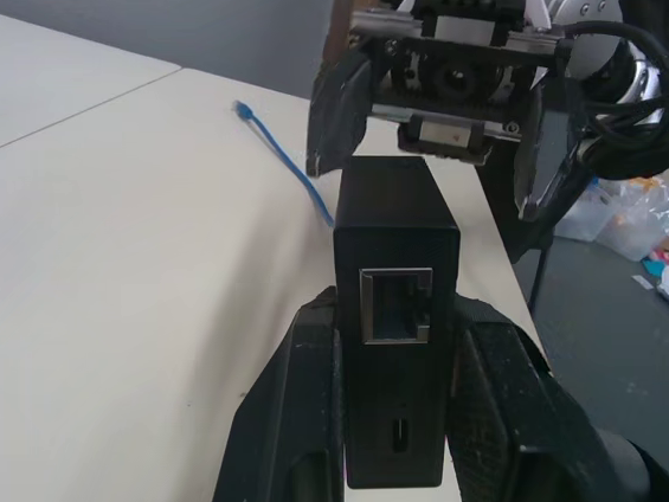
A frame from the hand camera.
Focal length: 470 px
* **sensor-to-surface at (257, 404) distance:** 0.066m.
* **camera range to the surface at (541, 115):** 0.130m.
* **the surface at (559, 167) distance from viewpoint:** 0.120m.
* **camera depth of the surface at (220, 411):** 0.190m.
* **camera-nearest of the surface at (596, 118) and the surface at (366, 116):** The surface at (366, 116).
